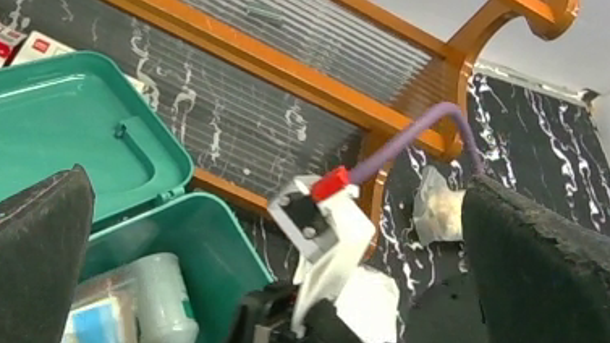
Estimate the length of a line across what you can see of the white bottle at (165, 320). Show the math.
True span ≈ 4.0 cm
Endpoints: (139, 325), (193, 316)
Span in the image = √((193 - 139)² + (325 - 316)²) = 55 px
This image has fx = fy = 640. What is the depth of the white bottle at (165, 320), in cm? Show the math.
Depth = focal length · true span / span in the image = 640 · 4.0 / 55 = 46.5 cm
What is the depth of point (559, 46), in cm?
95.5
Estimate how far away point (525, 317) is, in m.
0.111
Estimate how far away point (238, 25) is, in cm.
53.0
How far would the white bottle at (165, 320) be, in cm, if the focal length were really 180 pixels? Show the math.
Depth = focal length · true span / span in the image = 180 · 4.0 / 55 = 13.1 cm
